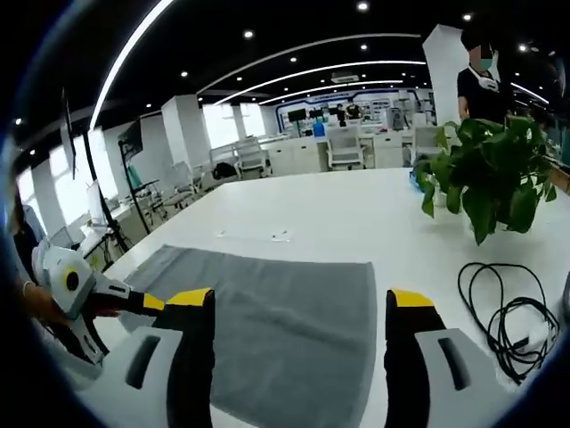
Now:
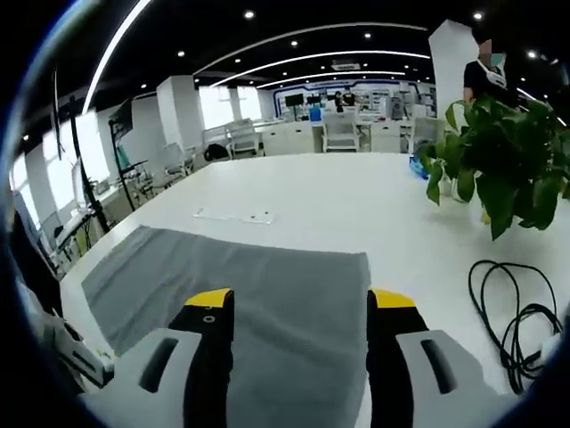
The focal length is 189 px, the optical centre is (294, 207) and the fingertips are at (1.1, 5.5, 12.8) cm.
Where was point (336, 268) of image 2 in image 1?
[347, 277]
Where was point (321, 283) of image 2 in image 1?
[336, 288]
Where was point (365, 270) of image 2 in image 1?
[371, 277]
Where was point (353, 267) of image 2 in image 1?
[361, 275]
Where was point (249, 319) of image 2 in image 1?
[281, 320]
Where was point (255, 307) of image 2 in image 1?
[284, 310]
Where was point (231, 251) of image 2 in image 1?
[258, 266]
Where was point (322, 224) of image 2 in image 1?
[334, 240]
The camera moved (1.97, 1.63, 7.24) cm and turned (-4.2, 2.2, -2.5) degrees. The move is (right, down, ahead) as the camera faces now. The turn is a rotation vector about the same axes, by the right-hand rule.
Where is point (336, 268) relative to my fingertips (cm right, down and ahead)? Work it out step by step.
Match in image 1: (347, 277)
Lens distortion: small
With the camera's turn undone = (347, 277) rotated by (4.2, -2.2, 2.5) degrees = (335, 263)
Shift in y = 263 - 268 = -5 px, too small to triangulate
Depth: about 27.8 cm
Right of the camera: about 6.5 cm
Down from the camera: about 9.6 cm
Offset = (right, down, depth) - fingertips = (6.5, 9.6, 27.8) - (1.1, 5.5, 12.8) = (5.4, 4.1, 15.0) cm
If I closed now, would that point be between the fingertips? no
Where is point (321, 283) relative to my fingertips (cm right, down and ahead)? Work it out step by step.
Match in image 1: (336, 288)
Lens distortion: too large to triangulate
Depth: about 25.8 cm
Right of the camera: about 3.8 cm
Down from the camera: about 11.0 cm
Offset = (right, down, depth) - fingertips = (3.8, 11.0, 25.8) - (1.1, 5.5, 12.8) = (2.7, 5.5, 13.0) cm
If I closed now, would that point be between the fingertips? no
